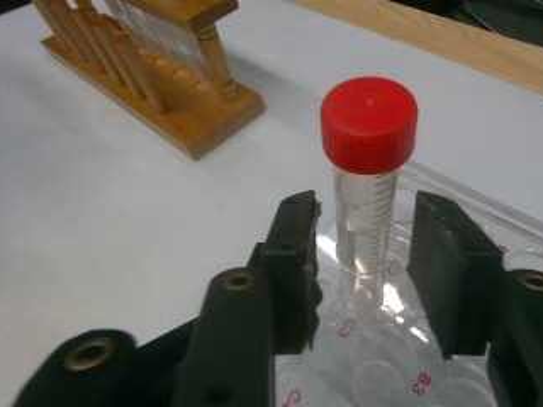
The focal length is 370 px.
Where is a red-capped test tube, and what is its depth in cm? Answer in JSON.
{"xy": [370, 111], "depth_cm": 7.6}
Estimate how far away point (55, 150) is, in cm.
27.2
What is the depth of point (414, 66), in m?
0.303
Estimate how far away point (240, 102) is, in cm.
26.5
